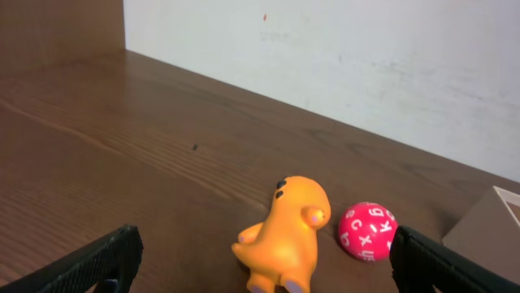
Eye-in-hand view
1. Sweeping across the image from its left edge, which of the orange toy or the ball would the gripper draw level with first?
the orange toy
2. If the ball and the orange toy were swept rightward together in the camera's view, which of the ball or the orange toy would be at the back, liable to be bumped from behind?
the orange toy
